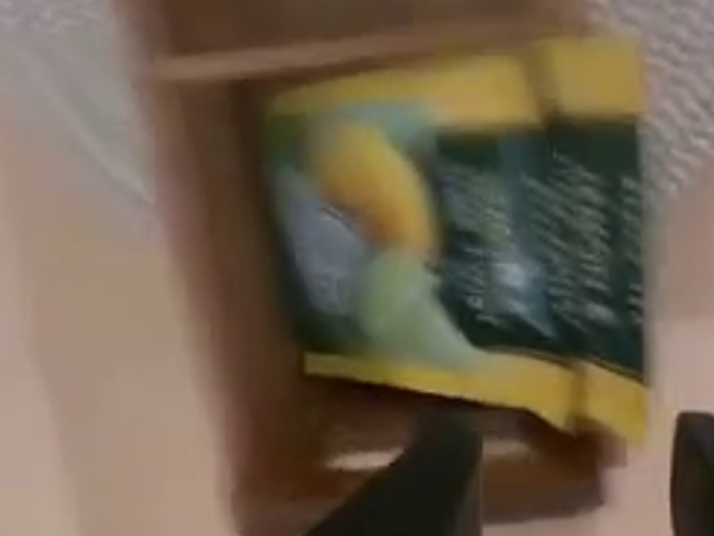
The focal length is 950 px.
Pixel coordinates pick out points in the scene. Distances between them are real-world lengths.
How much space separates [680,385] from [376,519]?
17.0cm

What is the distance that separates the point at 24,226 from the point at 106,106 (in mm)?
40

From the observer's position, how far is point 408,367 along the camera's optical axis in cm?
18.3

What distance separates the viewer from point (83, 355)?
0.252m

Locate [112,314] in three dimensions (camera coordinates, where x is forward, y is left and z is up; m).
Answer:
(0.248, 0.060, -0.012)

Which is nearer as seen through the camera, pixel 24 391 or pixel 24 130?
pixel 24 130

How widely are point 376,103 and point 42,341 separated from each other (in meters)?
0.126

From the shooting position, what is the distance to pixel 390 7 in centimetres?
20.0

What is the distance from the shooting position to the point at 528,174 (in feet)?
0.508

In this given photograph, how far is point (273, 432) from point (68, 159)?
0.090 m

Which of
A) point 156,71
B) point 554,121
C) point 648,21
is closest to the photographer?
point 554,121

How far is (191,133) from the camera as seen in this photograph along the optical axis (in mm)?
175

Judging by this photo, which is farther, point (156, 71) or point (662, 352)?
point (662, 352)

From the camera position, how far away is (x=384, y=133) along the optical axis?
0.171m

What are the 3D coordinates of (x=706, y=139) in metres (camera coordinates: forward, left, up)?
(0.205, -0.079, 0.029)

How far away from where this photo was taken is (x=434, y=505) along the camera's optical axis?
0.267 feet

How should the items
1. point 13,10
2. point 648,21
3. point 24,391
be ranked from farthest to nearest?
point 24,391 > point 13,10 > point 648,21

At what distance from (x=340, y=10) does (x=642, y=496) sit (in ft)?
0.468

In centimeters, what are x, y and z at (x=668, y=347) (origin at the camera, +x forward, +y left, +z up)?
(22.6, -7.7, -1.9)

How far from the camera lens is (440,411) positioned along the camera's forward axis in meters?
0.189

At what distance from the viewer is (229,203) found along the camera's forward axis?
0.606ft

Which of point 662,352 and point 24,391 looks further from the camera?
point 24,391
